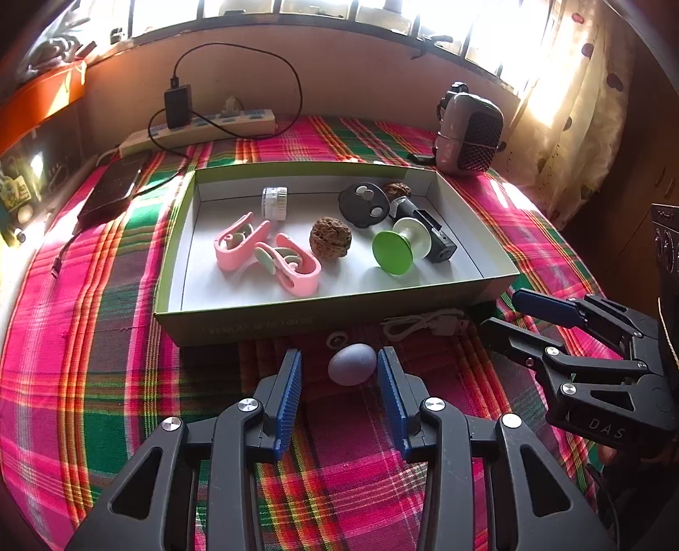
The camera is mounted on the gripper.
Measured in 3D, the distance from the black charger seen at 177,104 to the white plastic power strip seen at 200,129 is 0.063 m.
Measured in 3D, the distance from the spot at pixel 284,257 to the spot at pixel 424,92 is 0.540 m.
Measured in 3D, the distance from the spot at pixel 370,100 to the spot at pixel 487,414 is 0.554 m.
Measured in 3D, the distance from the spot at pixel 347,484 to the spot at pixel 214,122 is 0.444 m.
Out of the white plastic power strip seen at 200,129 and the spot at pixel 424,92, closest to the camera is the white plastic power strip seen at 200,129.
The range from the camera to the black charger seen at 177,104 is 0.257 m.
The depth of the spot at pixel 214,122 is 0.302 m.
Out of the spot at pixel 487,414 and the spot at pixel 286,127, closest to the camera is the spot at pixel 487,414.
